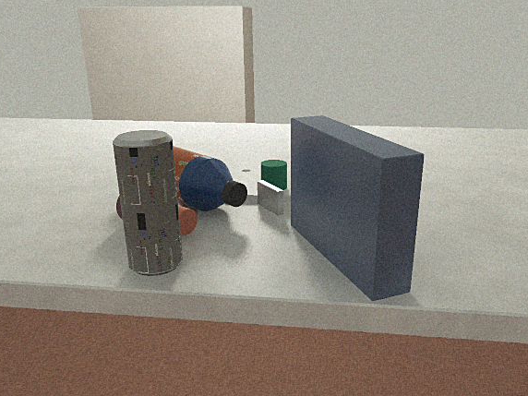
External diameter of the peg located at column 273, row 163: 37 millimetres
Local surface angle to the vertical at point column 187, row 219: 0°
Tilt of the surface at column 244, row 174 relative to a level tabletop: 2°
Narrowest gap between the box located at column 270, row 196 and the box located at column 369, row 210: 35 millimetres
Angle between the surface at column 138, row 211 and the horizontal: 90°
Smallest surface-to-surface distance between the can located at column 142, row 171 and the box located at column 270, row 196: 153 millimetres
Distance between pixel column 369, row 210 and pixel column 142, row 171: 202 millimetres
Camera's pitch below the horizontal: 20°
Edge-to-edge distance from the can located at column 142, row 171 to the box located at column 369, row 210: 139 millimetres
